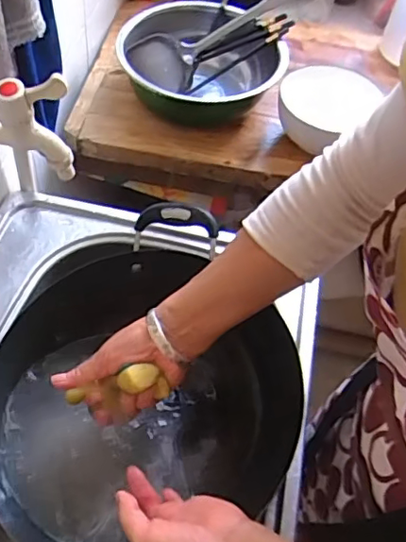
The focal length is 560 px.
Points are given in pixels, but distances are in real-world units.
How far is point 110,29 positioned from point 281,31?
13.01 inches

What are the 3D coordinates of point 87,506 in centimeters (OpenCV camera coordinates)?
(-11.5, 23.1, 54.7)

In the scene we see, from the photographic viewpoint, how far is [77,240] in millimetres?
687

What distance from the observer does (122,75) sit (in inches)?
36.81

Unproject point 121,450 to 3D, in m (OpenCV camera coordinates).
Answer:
(-0.086, 0.186, 0.579)

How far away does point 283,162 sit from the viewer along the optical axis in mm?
863

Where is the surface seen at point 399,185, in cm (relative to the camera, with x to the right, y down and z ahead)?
(13.9, -6.1, 41.3)

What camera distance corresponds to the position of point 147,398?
519 millimetres

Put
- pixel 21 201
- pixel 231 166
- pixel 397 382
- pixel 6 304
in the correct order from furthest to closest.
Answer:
1. pixel 231 166
2. pixel 21 201
3. pixel 6 304
4. pixel 397 382

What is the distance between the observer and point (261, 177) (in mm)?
838

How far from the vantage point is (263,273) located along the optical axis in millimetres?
495

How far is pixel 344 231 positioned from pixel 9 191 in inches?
17.21

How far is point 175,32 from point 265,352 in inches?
21.85

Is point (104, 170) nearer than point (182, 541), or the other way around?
point (182, 541)

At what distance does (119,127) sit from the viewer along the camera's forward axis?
0.858 metres

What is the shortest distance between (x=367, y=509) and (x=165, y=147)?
56.7 cm

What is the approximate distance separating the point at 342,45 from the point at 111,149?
49.1 centimetres

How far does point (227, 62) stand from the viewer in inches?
36.12

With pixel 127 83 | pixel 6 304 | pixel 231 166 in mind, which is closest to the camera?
pixel 6 304

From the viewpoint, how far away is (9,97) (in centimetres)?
42.9

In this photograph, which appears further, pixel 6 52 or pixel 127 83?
pixel 127 83

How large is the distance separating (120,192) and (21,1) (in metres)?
0.559
